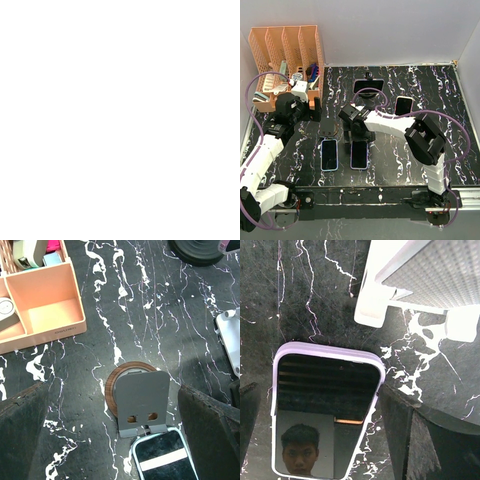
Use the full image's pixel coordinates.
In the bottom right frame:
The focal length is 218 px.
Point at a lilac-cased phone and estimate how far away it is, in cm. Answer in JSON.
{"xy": [325, 410], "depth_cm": 16.6}
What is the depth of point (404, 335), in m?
0.142
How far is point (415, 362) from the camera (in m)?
0.153
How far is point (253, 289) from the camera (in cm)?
13.0
